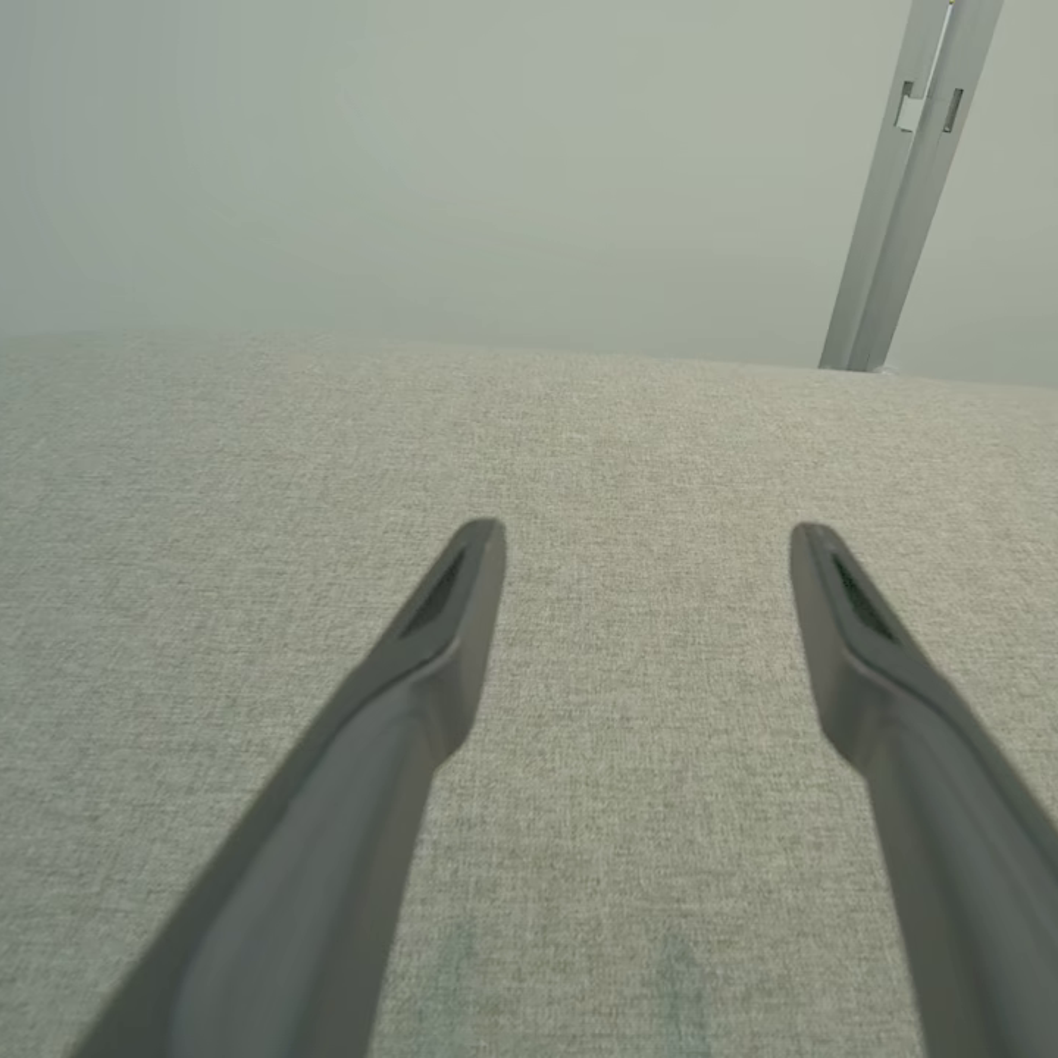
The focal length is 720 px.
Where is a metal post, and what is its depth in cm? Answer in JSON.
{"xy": [901, 200], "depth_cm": 65.0}
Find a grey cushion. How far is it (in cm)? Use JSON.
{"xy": [46, 582], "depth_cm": 22.7}
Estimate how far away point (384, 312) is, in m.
0.704
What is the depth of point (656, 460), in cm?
31.2
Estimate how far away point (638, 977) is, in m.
0.153
